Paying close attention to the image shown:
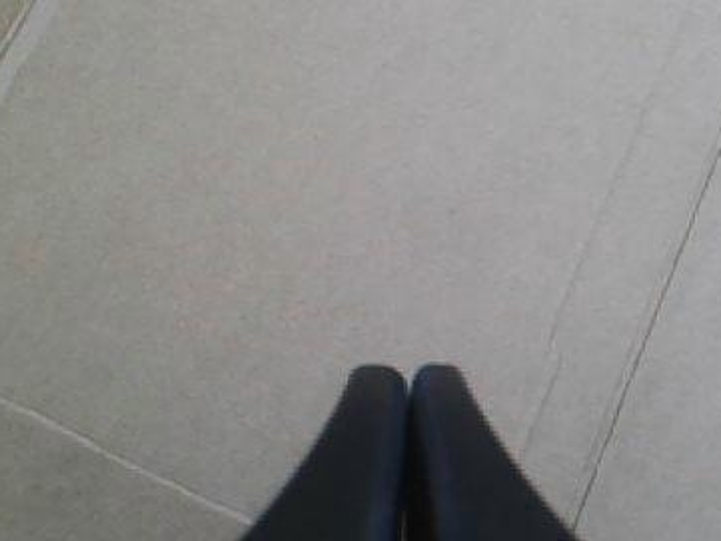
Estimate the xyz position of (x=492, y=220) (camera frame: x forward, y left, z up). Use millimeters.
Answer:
(252, -34, 13)

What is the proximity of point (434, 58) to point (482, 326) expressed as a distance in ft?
0.24

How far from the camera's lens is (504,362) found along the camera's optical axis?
245 millimetres

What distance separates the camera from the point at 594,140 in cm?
25.3

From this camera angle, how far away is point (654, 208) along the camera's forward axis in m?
0.25

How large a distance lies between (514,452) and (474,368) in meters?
0.02

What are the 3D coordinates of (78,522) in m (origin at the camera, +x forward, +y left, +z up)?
(0.249, 0.068, -0.060)

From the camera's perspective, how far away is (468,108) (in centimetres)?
25.8

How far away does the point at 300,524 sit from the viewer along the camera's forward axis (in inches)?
3.36

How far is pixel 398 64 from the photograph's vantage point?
26.2 centimetres

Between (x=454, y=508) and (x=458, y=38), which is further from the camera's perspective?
(x=458, y=38)

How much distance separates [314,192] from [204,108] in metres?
0.04

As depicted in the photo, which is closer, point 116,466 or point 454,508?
point 454,508

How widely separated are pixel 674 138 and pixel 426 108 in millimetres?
65

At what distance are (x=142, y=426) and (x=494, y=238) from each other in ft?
0.33

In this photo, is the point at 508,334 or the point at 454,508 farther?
the point at 508,334

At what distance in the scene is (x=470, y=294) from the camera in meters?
0.25

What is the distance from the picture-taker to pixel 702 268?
0.24 metres

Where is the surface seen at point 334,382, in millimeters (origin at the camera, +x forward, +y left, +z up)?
(249, 6, -28)

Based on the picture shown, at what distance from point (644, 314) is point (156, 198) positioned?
5.06 inches

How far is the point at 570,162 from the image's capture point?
0.25 metres
